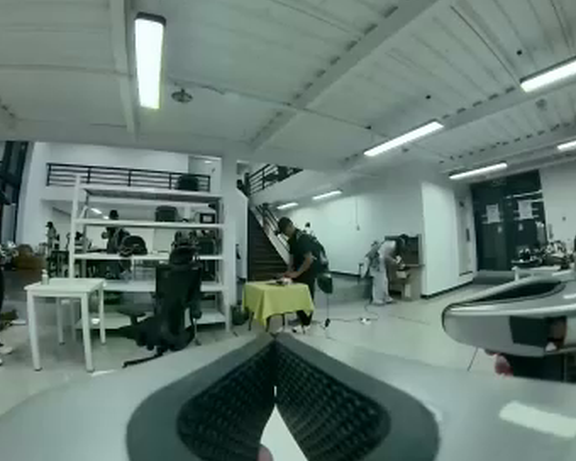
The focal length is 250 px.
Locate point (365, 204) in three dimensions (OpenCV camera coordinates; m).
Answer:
(1.843, -0.616, 5.953)

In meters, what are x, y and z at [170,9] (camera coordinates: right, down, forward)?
(-0.877, -1.661, 1.409)

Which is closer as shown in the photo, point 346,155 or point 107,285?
point 107,285

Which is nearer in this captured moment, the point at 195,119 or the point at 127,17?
the point at 127,17

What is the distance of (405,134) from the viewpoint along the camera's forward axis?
9.662 ft

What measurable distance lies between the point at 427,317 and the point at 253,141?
3.942 meters

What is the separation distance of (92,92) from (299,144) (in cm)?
320.3

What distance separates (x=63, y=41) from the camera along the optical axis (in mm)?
1413

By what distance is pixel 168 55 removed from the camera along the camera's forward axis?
1.922 metres

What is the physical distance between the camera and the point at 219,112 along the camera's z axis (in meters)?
3.086

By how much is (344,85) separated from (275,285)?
250.9 cm

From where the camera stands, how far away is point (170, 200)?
351.6 cm

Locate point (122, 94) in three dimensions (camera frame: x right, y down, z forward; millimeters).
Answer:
(-1713, -1404, 2136)

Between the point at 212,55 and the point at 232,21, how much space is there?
1.545 feet

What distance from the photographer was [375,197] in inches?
225.81

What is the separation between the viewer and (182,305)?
1.980m

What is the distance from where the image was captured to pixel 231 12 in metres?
1.534

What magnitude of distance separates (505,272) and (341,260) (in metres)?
4.091

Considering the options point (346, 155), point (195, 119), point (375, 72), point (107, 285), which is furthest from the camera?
point (346, 155)

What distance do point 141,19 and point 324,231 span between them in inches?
248.53

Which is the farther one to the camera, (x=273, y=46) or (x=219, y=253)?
(x=219, y=253)

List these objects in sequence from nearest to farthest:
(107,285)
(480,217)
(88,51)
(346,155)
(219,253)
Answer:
(88,51) → (107,285) → (219,253) → (346,155) → (480,217)

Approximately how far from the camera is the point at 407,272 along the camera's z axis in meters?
4.954
